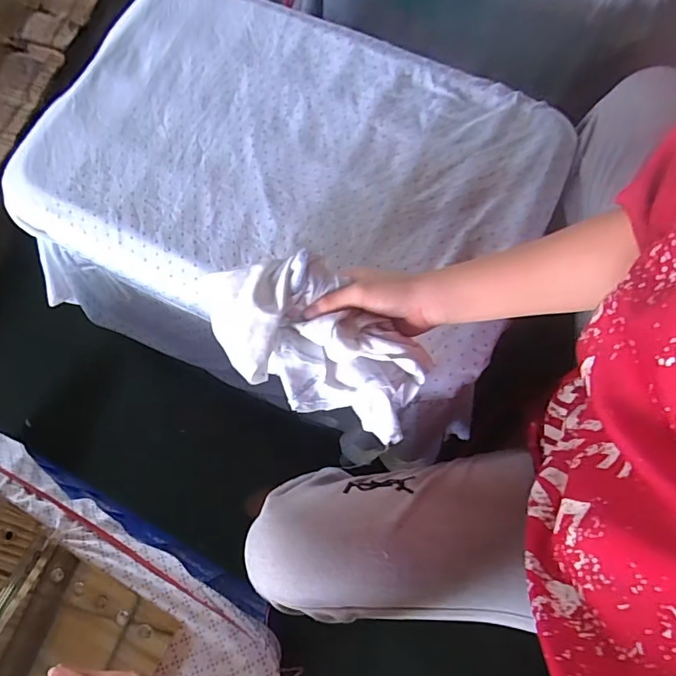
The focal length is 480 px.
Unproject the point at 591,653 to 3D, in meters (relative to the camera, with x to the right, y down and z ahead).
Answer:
(0.121, 0.154, 0.235)

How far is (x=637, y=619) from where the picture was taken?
22.7 centimetres

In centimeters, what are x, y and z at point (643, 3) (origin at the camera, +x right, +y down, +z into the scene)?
(46.3, -51.0, 90.7)

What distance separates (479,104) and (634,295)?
45.8 centimetres

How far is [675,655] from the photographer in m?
0.206

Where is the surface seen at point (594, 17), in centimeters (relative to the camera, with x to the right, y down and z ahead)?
(40.0, -50.8, 92.7)

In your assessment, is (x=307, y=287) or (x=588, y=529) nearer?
(x=588, y=529)

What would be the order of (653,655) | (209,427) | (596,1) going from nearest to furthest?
1. (653,655)
2. (209,427)
3. (596,1)

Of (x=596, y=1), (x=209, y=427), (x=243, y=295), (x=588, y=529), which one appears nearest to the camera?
(x=588, y=529)

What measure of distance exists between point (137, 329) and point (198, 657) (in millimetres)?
485

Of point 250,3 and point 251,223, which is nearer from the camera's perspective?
point 251,223

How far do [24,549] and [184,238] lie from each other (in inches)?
14.52

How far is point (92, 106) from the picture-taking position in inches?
23.67

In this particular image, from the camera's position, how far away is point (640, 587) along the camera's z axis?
232 mm

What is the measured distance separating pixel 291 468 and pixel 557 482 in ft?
1.562

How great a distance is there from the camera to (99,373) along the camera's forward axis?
2.615 ft

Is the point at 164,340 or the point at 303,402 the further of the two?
the point at 164,340

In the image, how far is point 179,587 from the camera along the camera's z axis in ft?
1.398

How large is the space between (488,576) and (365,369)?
0.211 metres

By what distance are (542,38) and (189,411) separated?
2.872 feet

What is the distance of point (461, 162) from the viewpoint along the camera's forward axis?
632 mm

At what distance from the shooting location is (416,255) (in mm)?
580

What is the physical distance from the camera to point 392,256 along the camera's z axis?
57.6 centimetres
